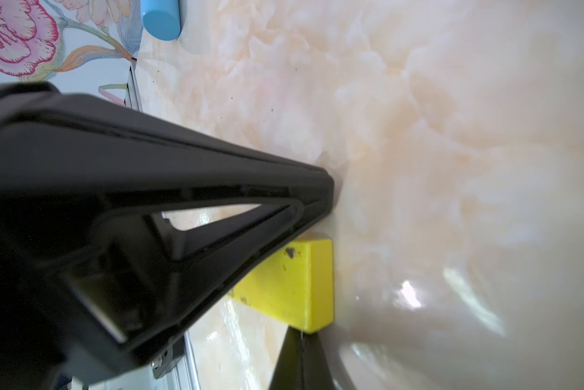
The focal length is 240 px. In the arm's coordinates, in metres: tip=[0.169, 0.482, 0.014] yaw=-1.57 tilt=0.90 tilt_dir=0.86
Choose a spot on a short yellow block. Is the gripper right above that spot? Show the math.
Short yellow block: at (288, 288)
Going straight down, the gripper lands at: (310, 338)
Gap right in the picture ≈ 0.004 m
Gap up in the picture ≈ 0.022 m
Picture right, in the arm's axes = (cos(yaw), sin(yaw)) = (cos(-1.57), sin(-1.57)) = (0.001, -1.000)
Picture up, in the arm's axes = (-sin(yaw), cos(yaw)) = (1.000, 0.001)
Move = gap right × picture right + gap up × picture up = 0.004 × (0.001, -1.000) + 0.022 × (1.000, 0.001) = (0.022, -0.004) m
Goal = tip + move = (0.169, 0.482) + (0.022, -0.004) = (0.191, 0.478) m
Length of the move = √(0.022² + (-0.004)²) = 0.022 m
Lined up (within 0.02 m)? 0.022 ≥ 0.02, so no
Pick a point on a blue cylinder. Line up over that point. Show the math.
Blue cylinder: at (160, 15)
Going straight down, the gripper lands at: (310, 338)
Gap right in the picture ≈ -0.151 m
Gap up in the picture ≈ 0.203 m
Picture right, in the arm's axes = (cos(yaw), sin(yaw)) = (cos(-1.57), sin(-1.57)) = (0.001, -1.000)
Picture up, in the arm's axes = (-sin(yaw), cos(yaw)) = (1.000, 0.001)
Move = gap right × picture right + gap up × picture up = -0.151 × (0.001, -1.000) + 0.203 × (1.000, 0.001) = (0.203, 0.151) m
Goal = tip + move = (0.169, 0.482) + (0.203, 0.151) = (0.372, 0.633) m
Length of the move = √(0.203² + 0.151²) = 0.253 m
Already lined up (within 0.02 m)? 0.253 ≥ 0.02, so no
